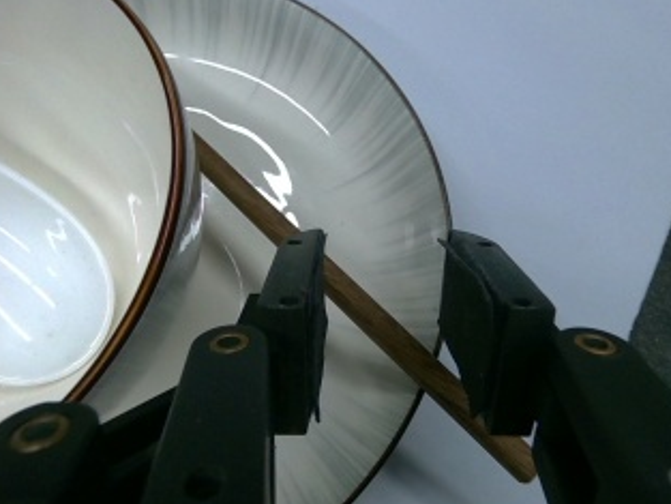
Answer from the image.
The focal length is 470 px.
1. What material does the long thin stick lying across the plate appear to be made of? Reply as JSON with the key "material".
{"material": "wood"}
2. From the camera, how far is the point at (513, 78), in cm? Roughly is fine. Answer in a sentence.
The point at (513, 78) has a depth from the camera of 18cm.
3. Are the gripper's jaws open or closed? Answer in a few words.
The jaws are open
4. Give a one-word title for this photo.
Tableware
